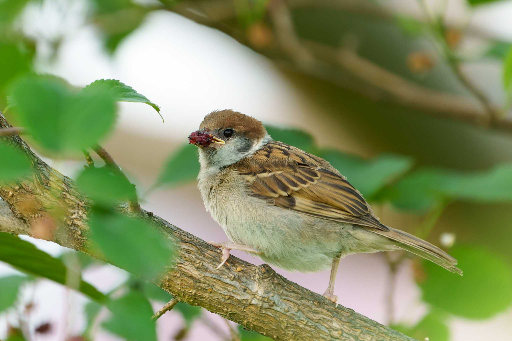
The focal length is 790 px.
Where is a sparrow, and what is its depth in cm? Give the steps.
Pixel: (289, 202)
Endpoints: (188, 139), (461, 274)
Span in the image = √((461 − 188)² + (274 − 139)²) = 305 px
Physical span ≈ 13.0 cm
Distance = focal length × physical span / span in the image = 790 × 13.0 / 305 = 33.7 cm
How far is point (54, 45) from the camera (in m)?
0.36
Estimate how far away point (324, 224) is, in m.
0.33
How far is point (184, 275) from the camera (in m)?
0.27
